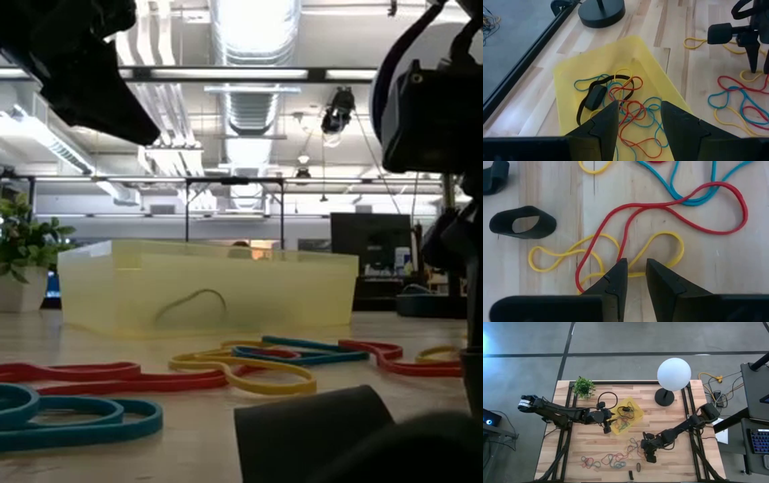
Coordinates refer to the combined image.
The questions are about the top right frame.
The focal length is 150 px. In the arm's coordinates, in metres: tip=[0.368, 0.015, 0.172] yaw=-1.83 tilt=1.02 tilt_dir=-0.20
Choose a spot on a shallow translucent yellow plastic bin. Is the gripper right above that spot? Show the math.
Shallow translucent yellow plastic bin: pixel (579, 73)
Spot straight below the gripper: (643, 154)
Error right in the image ≈ -0.131 m
Error up in the image ≈ 0.164 m
Image right, in the arm's axes = (cos(yaw), sin(yaw)) = (cos(-1.83), sin(-1.83)) = (-0.256, -0.967)
Image up, in the arm's axes = (-sin(yaw), cos(yaw)) = (0.967, -0.256)
Move = error right × image right + error up × image up = -0.131 × (-0.256, -0.967) + 0.164 × (0.967, -0.256) = (0.192, 0.085) m
Goal = tip + move = (0.368, 0.015) + (0.192, 0.085) = (0.560, 0.100) m
Distance to move = √(0.192² + 0.085²) = 0.210 m
Lined up (within 0.02 m)? 0.210 ≥ 0.02, so no
